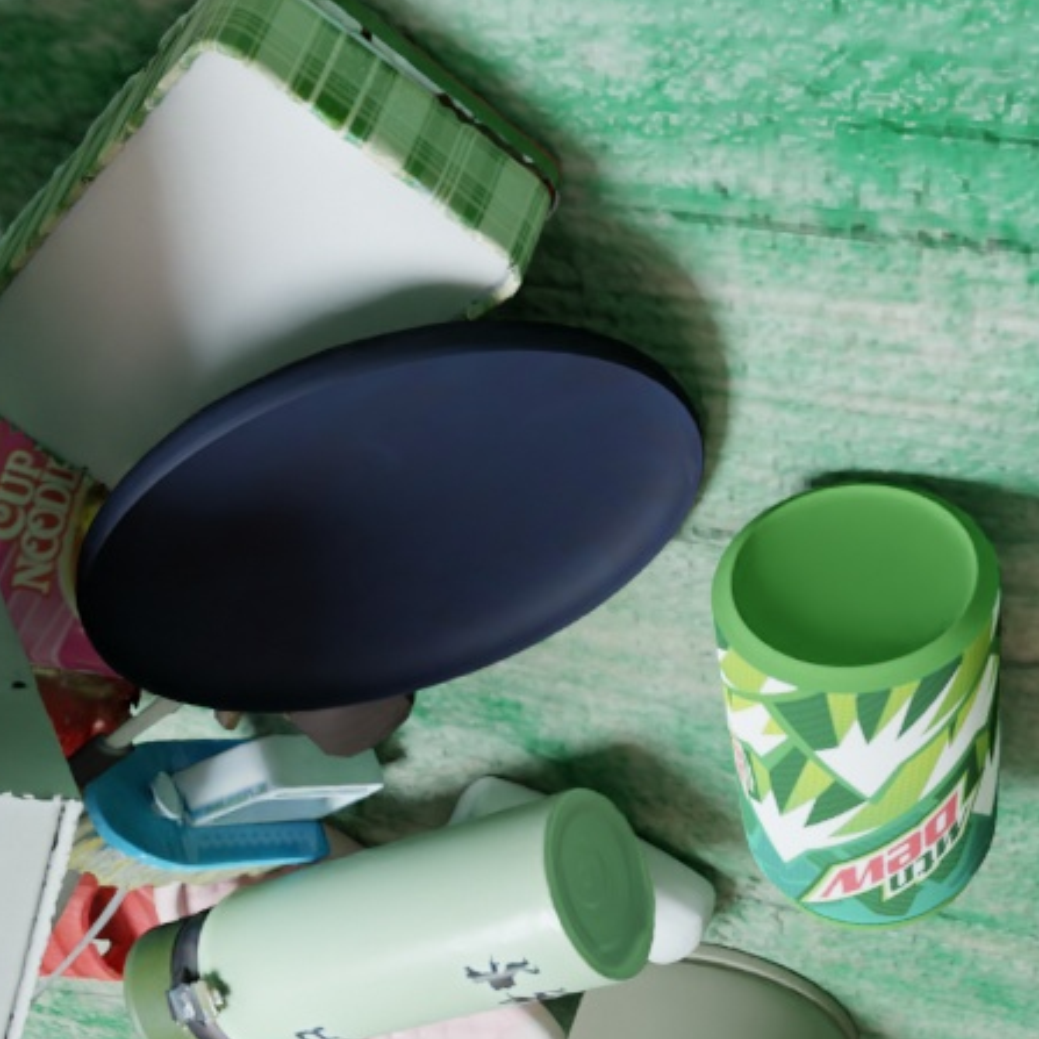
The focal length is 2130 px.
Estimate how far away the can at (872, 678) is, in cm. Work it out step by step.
Edges: (855, 483), (855, 923)
Actual size parallel to the image plane: about 14.1 cm
Size in the image = 923 - 483 = 440 px
Depth = focal length * actual size / size in the image = 2130 * 14.1 / 440 = 68.3 cm
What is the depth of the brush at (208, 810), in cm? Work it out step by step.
Edges: (84, 808), (381, 788)
Actual size parallel to the image plane: about 11.9 cm
Size in the image = sqrt((381 - 84)^2 + (808 - 788)^2) = 298 px
Depth = focal length * actual size / size in the image = 2130 * 11.9 / 298 = 85.1 cm
